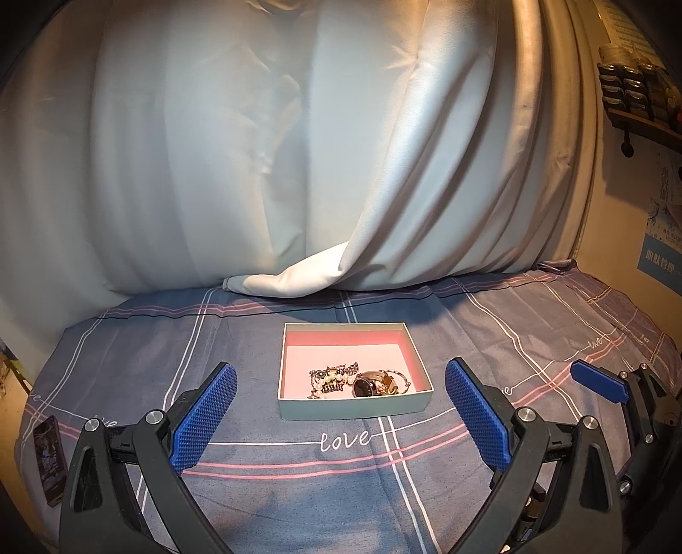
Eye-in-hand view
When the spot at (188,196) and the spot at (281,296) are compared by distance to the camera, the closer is the spot at (188,196).
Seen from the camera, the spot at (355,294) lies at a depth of 570 mm.
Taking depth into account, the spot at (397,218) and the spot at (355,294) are 210 mm apart.
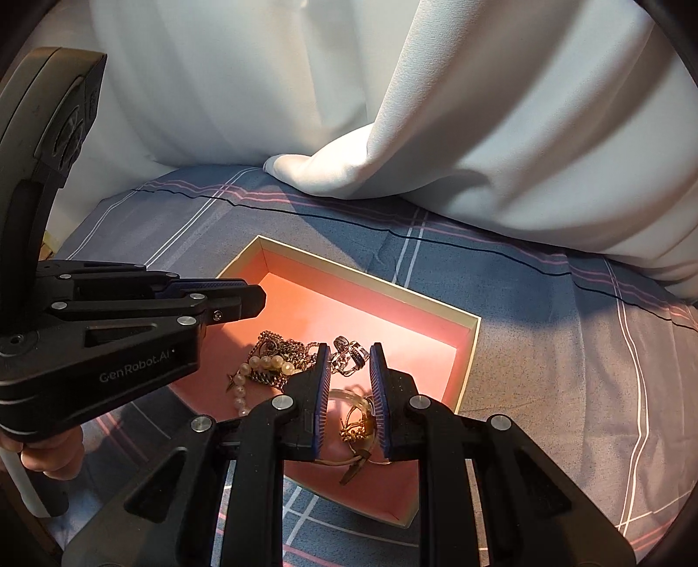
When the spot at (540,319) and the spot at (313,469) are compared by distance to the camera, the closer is the spot at (313,469).
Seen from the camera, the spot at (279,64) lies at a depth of 233 mm.
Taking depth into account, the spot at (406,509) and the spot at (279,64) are 436 mm apart.
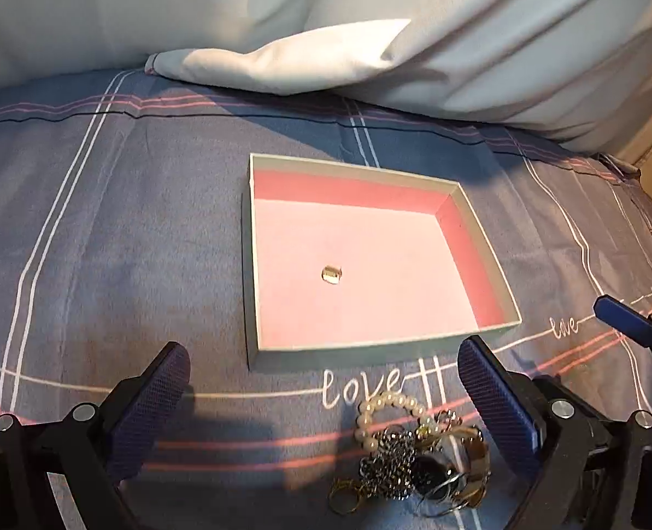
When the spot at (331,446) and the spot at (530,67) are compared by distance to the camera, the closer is the spot at (331,446).
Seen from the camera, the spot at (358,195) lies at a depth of 292 mm.
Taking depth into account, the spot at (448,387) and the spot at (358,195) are 179 mm apart.
